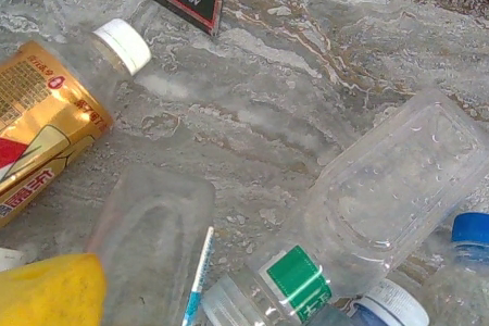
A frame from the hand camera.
Decreasing the gripper's distance from the gold-and-red labelled bottle near (22, 126) requires a lateral move to the left.
In the image, the gold-and-red labelled bottle near (22, 126) is, relative to the blue-capped bottle near (478, 284), on the left.
For the blue-capped bottle near (478, 284) versus the gold-and-red labelled bottle near (22, 126) in the camera frame, the vertical direction is down.
